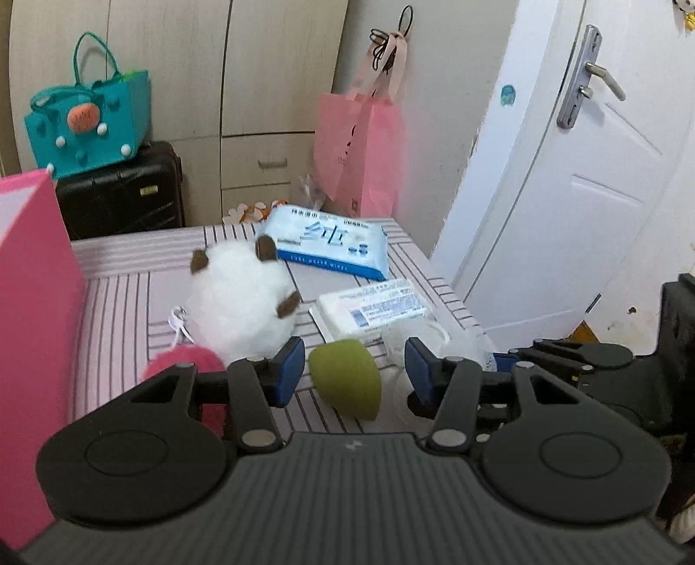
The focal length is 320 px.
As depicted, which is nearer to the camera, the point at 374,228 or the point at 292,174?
the point at 374,228

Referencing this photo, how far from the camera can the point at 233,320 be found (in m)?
0.17

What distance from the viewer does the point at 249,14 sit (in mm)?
646

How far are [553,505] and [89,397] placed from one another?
23.8cm

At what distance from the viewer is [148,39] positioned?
558 mm

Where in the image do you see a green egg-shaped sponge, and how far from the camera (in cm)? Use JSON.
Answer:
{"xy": [347, 376], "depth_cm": 17.9}

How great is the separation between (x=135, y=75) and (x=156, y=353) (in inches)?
28.56

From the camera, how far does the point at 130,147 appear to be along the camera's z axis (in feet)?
1.94

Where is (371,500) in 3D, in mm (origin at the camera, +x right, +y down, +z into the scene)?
(3, 38, 44)

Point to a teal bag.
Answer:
[87, 126]

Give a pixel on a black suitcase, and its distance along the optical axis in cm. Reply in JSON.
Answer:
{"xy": [120, 200], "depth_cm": 62.4}

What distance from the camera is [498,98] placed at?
15.94 inches

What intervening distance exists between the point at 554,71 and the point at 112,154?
36.16 inches

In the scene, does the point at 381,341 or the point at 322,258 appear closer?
the point at 381,341

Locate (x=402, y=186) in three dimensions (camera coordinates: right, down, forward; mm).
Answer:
(107, -172, 654)

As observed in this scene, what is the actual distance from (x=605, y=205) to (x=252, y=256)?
0.88m

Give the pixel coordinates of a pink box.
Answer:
[31,314]

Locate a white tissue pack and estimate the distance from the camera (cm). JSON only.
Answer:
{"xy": [373, 305], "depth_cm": 24.0}

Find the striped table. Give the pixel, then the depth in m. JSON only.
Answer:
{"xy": [113, 299], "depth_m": 0.210}

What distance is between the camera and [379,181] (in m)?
0.65

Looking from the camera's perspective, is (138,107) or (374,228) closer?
(374,228)

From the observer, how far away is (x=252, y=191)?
104.0 cm

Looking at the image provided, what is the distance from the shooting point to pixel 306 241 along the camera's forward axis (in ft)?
0.96
